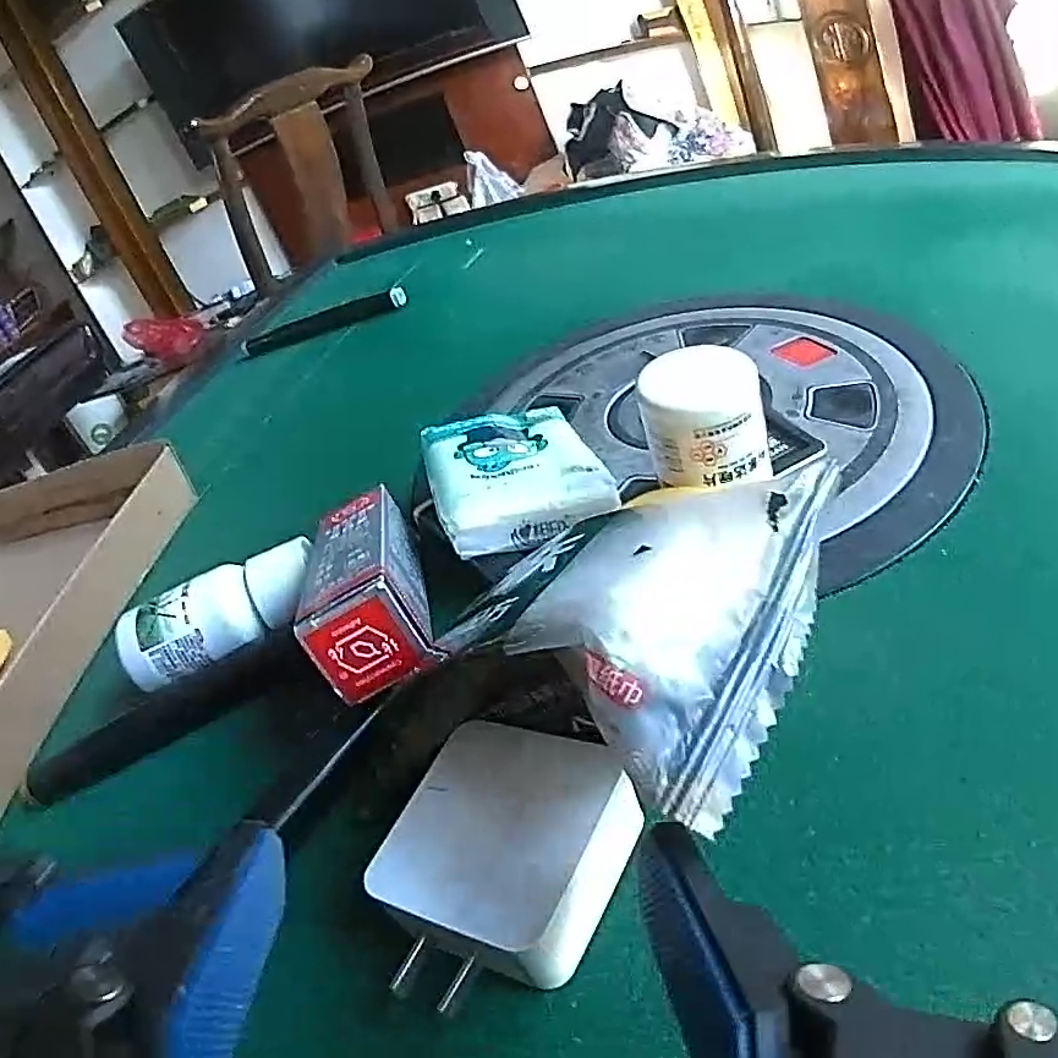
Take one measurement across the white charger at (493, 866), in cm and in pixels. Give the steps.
True span ~ 5.0 cm
Edges: (397, 818), (602, 920)
Apparent span = sqrt((602 - 397)**2 + (920 - 818)**2) = 229 px
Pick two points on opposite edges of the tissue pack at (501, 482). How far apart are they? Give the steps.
True span ~ 5.6 cm
Edges: (432, 499), (600, 459)
Apparent span = sqrt((600 - 432)**2 + (499 - 459)**2) = 173 px
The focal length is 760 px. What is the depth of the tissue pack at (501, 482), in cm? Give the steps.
Distance from the camera = focal length * true span / apparent span = 760 * 5.6 / 173 = 24.6 cm
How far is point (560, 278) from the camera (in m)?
0.436
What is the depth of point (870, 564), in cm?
19.1
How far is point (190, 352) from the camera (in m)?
2.485
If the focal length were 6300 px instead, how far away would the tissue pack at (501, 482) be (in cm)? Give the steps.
Distance from the camera = focal length * true span / apparent span = 6300 * 5.6 / 173 = 203.9 cm
